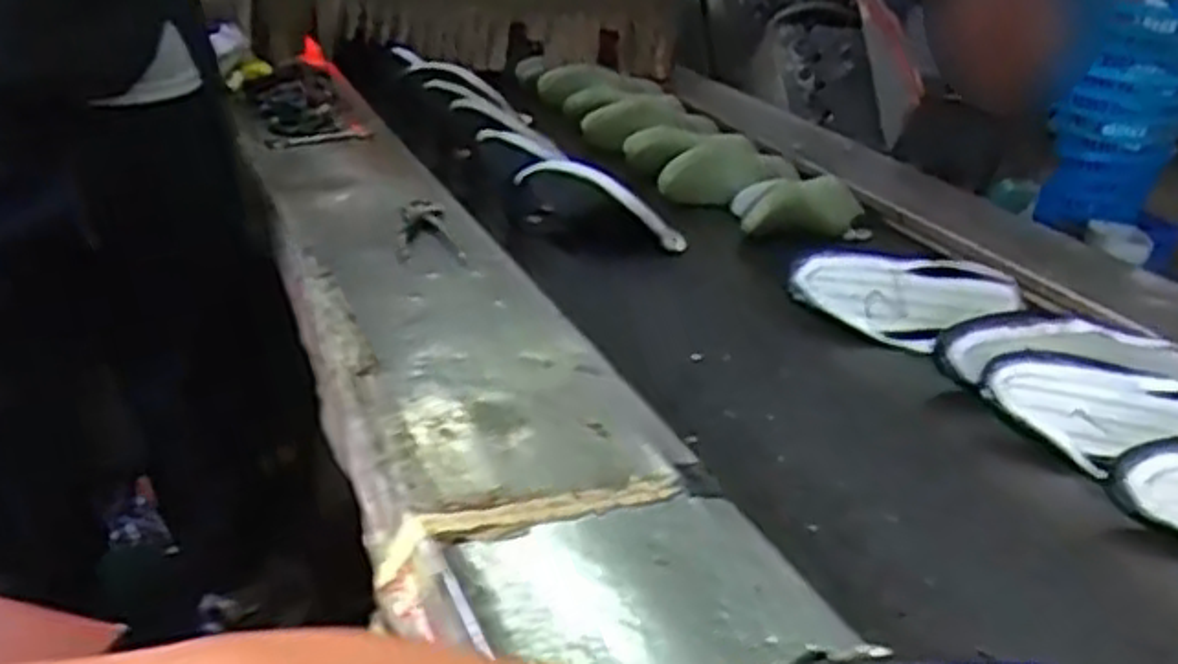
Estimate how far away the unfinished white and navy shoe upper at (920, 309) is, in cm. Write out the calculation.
Edge pixels: (789, 291), (1024, 307)
Actual span ≈ 26.9 cm
Apparent span = √((1024 - 789)² + (307 - 291)²) = 236 px
Focal length ≈ 1050 px
Distance = focal length × actual span / apparent span = 1050 × 26.9 / 236 = 119.7 cm
